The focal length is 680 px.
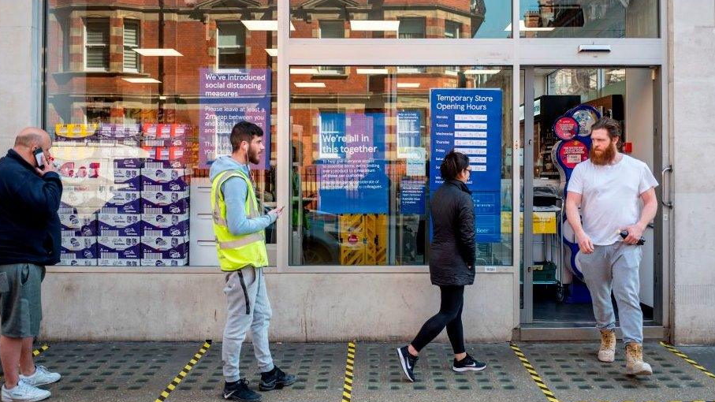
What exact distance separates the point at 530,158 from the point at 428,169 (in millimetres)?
1004

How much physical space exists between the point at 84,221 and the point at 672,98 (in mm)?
5884

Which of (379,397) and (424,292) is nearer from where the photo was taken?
(379,397)

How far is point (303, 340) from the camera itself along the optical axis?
6.58m

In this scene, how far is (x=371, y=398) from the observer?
507 centimetres

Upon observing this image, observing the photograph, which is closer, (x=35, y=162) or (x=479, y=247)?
(x=35, y=162)

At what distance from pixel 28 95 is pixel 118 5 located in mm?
1315

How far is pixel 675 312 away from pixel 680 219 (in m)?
0.88

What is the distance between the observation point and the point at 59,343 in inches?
258

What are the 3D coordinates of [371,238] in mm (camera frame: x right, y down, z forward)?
(142, 376, 6880)

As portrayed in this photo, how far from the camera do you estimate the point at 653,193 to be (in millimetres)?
5625

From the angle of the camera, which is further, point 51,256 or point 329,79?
point 329,79

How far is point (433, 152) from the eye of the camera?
266 inches

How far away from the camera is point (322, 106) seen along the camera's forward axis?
6.80 meters

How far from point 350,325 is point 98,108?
338cm

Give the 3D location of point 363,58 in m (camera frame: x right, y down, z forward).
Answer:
(0.05, -1.40, 6.72)

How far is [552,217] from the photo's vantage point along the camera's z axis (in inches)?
289

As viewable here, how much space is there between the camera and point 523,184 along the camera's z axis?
266 inches

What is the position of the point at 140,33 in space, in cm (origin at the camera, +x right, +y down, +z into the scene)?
(-222, -172, 696)

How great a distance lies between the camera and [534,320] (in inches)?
270

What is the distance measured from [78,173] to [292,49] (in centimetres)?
253
